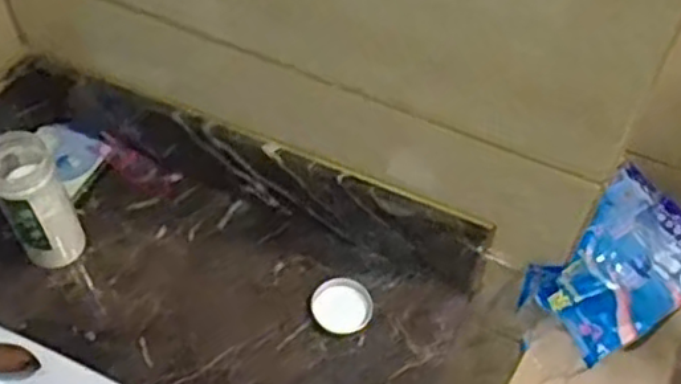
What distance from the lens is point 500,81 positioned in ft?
2.048

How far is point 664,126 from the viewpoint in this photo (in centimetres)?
129.5

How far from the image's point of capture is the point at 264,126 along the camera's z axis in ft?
2.879

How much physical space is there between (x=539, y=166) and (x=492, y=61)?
10.7 centimetres

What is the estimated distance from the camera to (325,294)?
80.9 centimetres

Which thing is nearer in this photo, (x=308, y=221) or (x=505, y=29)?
(x=505, y=29)

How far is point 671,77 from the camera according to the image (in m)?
1.237

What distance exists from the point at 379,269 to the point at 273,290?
10.9cm

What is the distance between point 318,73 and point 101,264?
32.5cm

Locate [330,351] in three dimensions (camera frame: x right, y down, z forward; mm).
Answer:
(-9, 152, 792)

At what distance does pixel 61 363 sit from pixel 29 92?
340mm

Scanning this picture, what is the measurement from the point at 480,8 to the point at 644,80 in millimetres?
124

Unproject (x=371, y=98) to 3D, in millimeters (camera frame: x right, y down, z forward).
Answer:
(26, -78, 699)

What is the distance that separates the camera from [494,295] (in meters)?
0.809

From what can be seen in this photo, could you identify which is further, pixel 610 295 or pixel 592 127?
pixel 610 295

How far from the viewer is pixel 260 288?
83.1 cm

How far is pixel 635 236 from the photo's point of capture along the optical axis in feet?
2.693

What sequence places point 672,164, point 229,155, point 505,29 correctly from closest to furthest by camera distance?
point 505,29, point 229,155, point 672,164

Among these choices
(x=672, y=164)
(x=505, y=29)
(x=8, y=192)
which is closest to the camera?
(x=505, y=29)

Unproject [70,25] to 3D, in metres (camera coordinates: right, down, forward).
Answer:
(-0.273, -0.169, 0.858)

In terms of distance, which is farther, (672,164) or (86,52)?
(672,164)

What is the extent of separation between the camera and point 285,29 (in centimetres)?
68.3

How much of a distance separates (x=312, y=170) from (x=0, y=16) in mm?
346
